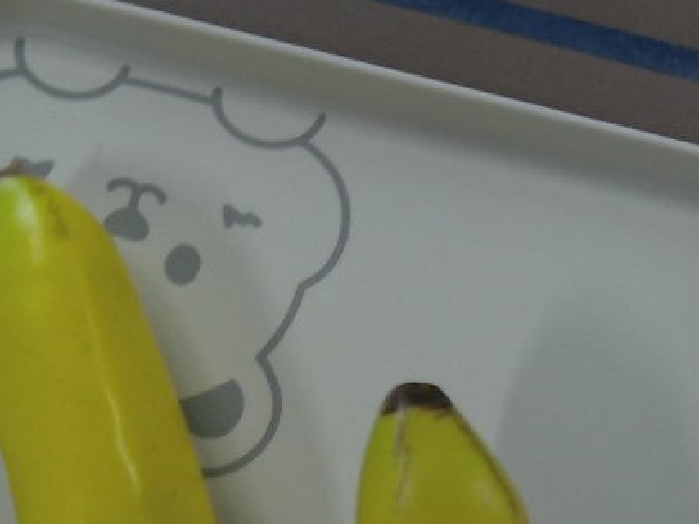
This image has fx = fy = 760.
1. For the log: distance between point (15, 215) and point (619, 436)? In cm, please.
15 centimetres.
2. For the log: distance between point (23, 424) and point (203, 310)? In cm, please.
5 centimetres.
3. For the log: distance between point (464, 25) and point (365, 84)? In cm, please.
4 centimetres.
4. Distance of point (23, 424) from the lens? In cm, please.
16 centimetres.
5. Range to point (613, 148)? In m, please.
0.20 metres.
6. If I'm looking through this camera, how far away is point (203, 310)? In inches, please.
8 inches.
